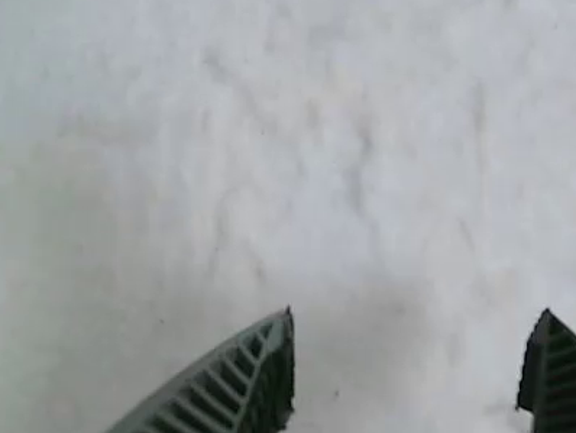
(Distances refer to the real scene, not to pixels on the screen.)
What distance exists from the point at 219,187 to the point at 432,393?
0.082 metres

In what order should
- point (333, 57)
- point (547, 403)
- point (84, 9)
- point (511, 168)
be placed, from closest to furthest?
point (547, 403)
point (511, 168)
point (333, 57)
point (84, 9)

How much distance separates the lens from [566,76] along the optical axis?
6.53 inches

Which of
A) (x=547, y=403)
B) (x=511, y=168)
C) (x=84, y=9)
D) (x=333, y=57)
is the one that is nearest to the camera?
(x=547, y=403)

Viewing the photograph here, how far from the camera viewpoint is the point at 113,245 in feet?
0.643

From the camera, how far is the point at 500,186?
0.165 metres

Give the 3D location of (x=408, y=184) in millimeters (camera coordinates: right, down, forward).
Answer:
(32, -8, 173)

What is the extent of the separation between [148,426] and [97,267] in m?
0.109

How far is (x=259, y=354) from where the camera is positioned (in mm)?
114

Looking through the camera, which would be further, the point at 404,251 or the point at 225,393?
the point at 404,251

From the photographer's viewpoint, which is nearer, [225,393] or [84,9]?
[225,393]

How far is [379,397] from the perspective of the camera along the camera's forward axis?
16.3 centimetres

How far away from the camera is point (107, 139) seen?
0.205 m

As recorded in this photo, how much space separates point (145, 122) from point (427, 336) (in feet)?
0.347

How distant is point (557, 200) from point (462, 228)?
0.080 ft

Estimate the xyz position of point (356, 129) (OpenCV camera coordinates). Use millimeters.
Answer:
(19, -24, 181)

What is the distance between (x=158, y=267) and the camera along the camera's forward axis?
0.190 meters

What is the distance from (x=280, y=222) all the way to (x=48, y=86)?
9.3 cm

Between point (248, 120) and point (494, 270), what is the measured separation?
8.2cm

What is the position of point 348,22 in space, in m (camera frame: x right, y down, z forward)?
(0.017, -0.056, 0.189)

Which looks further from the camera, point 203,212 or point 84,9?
point 84,9

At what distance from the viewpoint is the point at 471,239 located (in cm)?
16.4

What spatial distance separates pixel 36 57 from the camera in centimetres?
22.0
